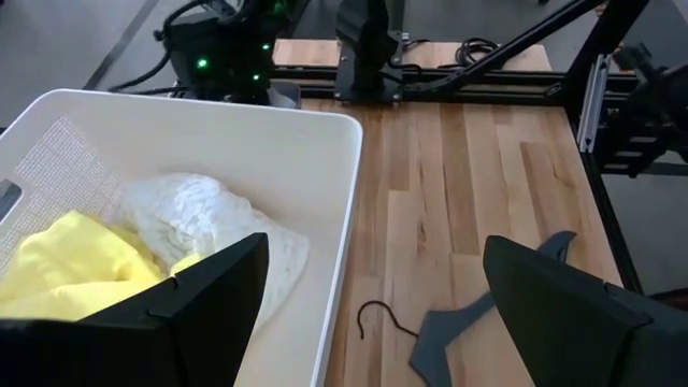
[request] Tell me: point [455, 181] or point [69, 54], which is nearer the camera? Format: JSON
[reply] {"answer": "point [455, 181]"}
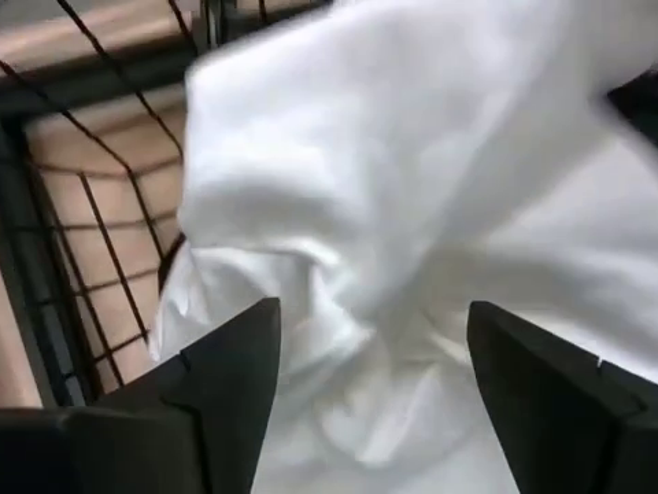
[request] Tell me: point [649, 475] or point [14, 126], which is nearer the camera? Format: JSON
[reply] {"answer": "point [649, 475]"}
